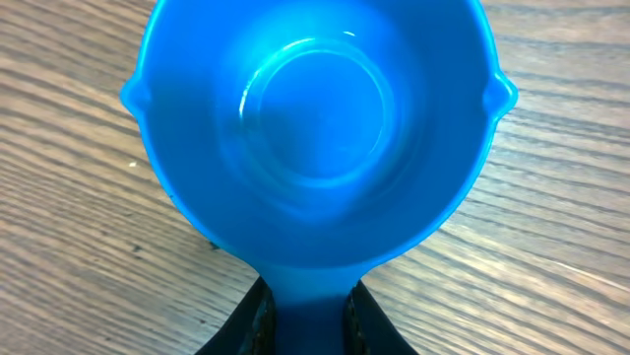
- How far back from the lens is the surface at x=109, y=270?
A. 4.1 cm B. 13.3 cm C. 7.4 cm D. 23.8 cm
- B
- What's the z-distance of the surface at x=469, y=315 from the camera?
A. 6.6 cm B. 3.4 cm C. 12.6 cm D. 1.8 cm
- C
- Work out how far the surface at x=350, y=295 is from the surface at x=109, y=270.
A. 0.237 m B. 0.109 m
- B
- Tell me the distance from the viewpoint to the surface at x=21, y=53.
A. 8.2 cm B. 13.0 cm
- B
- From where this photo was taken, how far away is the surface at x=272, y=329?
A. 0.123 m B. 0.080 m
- B
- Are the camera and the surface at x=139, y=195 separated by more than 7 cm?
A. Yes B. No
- A
